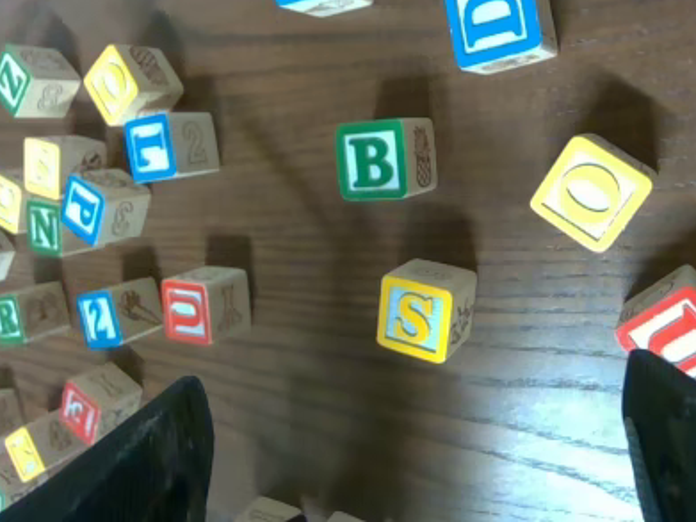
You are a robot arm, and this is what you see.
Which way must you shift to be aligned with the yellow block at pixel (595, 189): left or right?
right
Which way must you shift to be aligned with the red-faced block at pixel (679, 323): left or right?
right
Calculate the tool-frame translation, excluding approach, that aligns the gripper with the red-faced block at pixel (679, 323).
right: 8.9cm, then down: 4.0cm
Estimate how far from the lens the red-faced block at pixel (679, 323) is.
18.2cm
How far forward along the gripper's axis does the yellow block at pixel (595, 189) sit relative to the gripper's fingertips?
10.1cm
